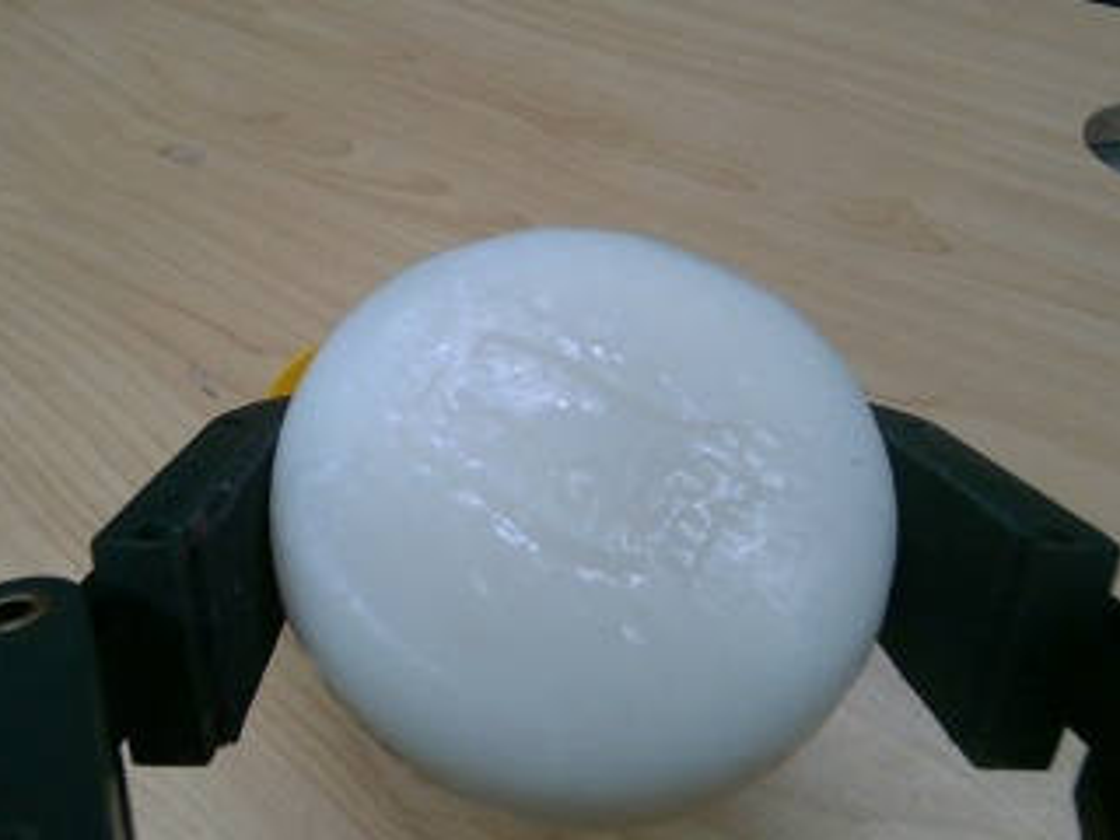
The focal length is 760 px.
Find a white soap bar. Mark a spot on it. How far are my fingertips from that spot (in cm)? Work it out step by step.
Where the fingertips would meet: pixel (559, 464), depth ~ 11.2 cm
White soap bar: pixel (586, 516), depth ~ 7.3 cm
Forward = object depth - fingertip depth = 7.3 - 11.2 = -3.9 cm
Right of the fingertips ~ -0.1 cm
Down from the fingertips ~ 0.3 cm
Distance = sqrt(forward**2 + right**2 + down**2) = sqrt((-3.9)**2 + (-0.1)**2 + 0.3**2) = 3.9 cm
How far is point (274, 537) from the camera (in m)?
0.081
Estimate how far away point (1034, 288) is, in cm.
23.7
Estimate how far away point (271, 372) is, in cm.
24.4
